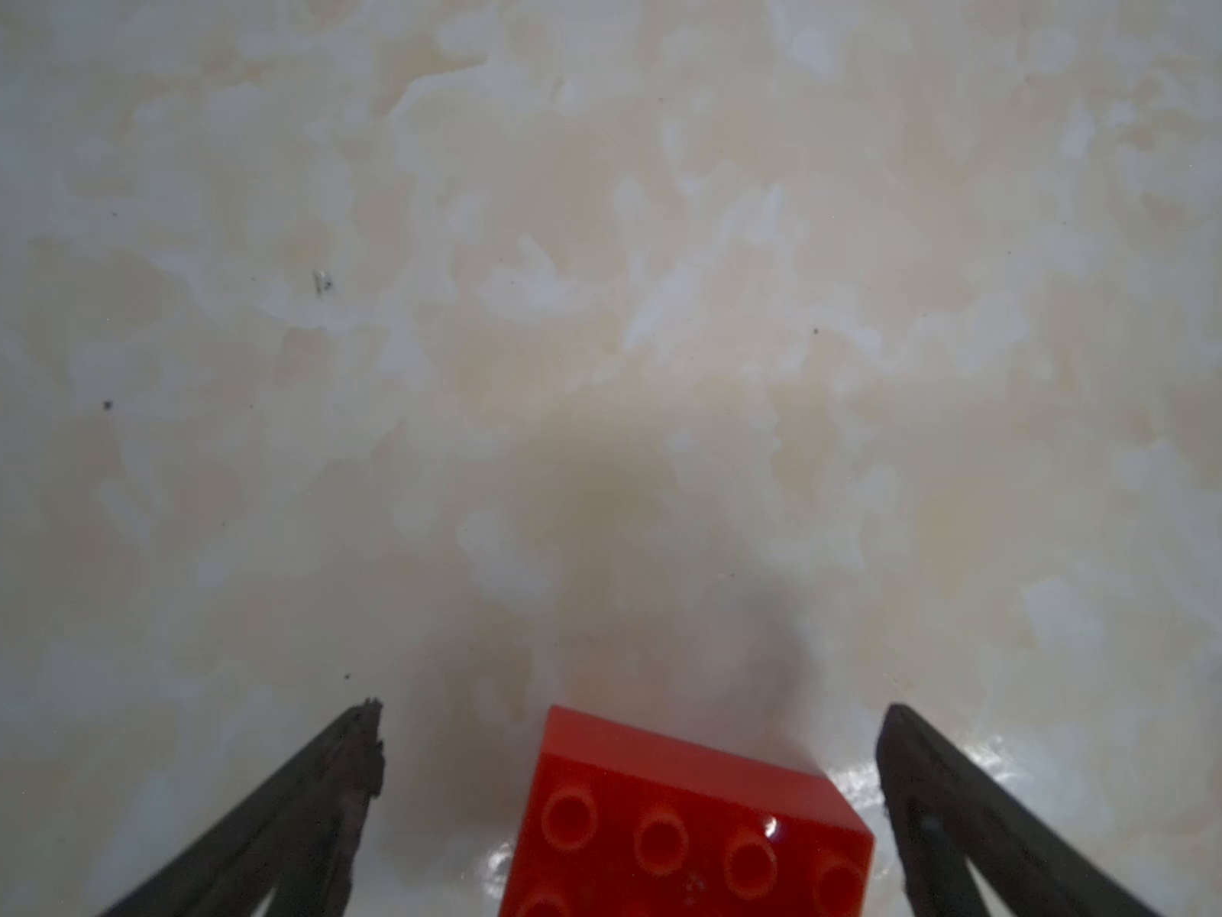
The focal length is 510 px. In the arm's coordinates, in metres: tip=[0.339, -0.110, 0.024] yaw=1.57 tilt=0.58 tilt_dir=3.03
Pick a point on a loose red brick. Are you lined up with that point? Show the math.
Loose red brick: at (682, 827)
Spot straight below the gripper: (632, 736)
Error right in the picture: about 0.008 m
Error up in the picture: about -0.011 m
Picture right, in the arm's axes = (cos(yaw), sin(yaw)) = (cos(1.57), sin(1.57)) = (0.001, 1.000)
Picture up, in the arm's axes = (-sin(yaw), cos(yaw)) = (-1.000, 0.001)
Move = error right * picture right + error up * picture up = 0.008 * (0.001, 1.000) + (-0.011) * (-1.000, 0.001) = (0.011, 0.008) m
Target = tip + move = (0.339, -0.110) + (0.011, 0.008) = (0.350, -0.102) m
Length of the move = sqrt(0.011^2 + 0.008^2) = 0.014 m
Lined up (within 0.02 m)? 0.014 < 0.02, so yes
